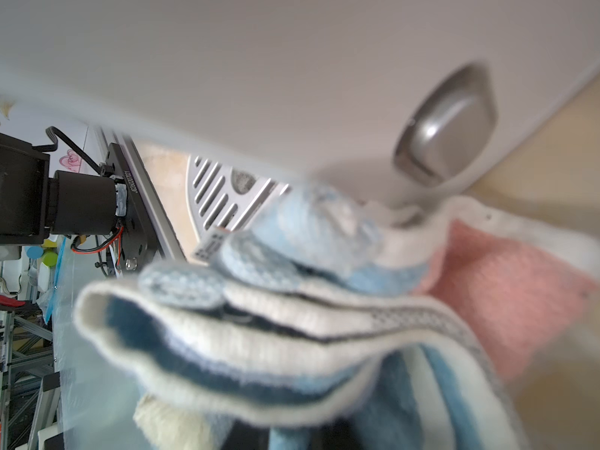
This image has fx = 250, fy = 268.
Of the spot at (68, 251) and the spot at (60, 209), which sits deeper in the scene?
spot at (68, 251)
Distance between the spot at (496, 187) and the spot at (60, 209) please
[millimetres] A rough figure will do. Just the number.
328
50mm — is the spot at (560, 203) closer than that to the camera?
No
What is the true 3D distance from the spot at (88, 414) to the spot at (68, 251), in millimetres? A rough figure will do. Just the number.
334
How much more distant than the spot at (496, 187) is the spot at (5, 122), in millimetres? A rough figure will do. Just the number.
333
depth from camera for the spot at (88, 414)
[millimetres] A rough figure will do. Just the number.
351
